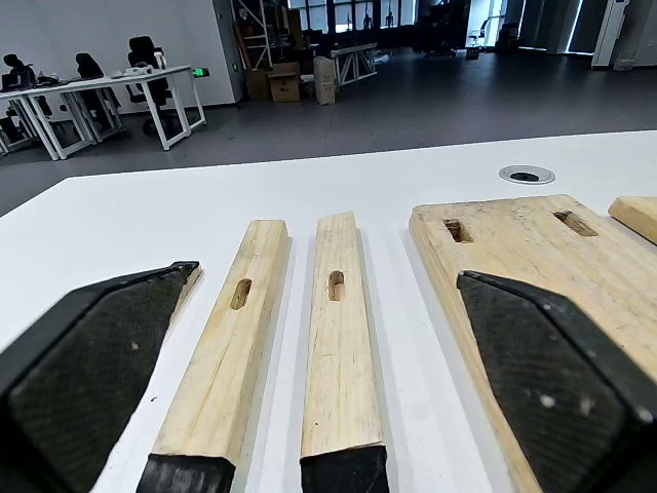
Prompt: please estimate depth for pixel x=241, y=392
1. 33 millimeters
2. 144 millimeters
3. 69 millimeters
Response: 2

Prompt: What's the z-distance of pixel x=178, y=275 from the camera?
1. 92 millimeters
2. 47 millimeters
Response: 1

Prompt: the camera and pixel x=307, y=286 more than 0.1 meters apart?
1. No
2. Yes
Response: 2

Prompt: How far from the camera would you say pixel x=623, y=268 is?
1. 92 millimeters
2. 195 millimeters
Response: 2

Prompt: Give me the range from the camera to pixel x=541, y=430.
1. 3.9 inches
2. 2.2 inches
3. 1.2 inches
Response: 2

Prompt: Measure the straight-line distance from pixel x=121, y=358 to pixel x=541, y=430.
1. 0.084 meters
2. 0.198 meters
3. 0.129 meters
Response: 1

